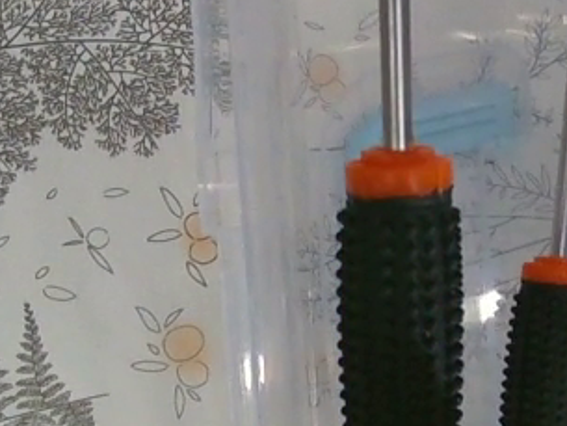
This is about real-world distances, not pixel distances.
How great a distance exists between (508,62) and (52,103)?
0.466ft

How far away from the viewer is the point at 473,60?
226 millimetres

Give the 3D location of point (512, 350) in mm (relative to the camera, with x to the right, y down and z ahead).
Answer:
(36, 22, 110)

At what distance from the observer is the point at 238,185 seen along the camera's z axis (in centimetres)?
23.2

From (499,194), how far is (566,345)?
124 mm

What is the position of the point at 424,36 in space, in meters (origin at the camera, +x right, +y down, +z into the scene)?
(0.045, -0.055, 0.228)

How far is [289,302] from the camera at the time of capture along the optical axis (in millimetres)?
229

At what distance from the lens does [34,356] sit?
0.776 feet

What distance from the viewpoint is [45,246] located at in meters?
0.237

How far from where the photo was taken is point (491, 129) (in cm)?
22.4

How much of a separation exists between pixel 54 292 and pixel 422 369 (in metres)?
0.178

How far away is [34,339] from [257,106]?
10.0cm

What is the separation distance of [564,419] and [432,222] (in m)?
0.046

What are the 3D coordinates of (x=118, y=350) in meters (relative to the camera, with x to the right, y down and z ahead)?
(-0.051, 0.043, 0.234)

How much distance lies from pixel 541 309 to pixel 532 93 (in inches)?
5.27

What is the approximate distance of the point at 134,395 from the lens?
0.765ft

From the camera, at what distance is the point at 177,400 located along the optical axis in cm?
23.2

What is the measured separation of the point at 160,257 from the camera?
0.234 m
